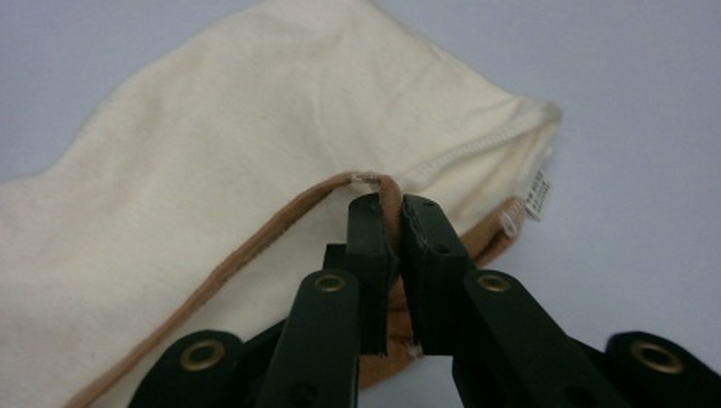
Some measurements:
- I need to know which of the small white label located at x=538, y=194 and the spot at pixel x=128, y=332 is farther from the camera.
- the small white label located at x=538, y=194
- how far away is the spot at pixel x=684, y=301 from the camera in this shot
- It's 14.4 cm away.
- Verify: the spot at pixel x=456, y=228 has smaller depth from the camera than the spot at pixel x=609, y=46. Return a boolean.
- True
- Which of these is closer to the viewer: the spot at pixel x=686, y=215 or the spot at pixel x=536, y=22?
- The closer one is the spot at pixel x=686, y=215.
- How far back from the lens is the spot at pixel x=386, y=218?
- It's roughly 9.9 cm from the lens.
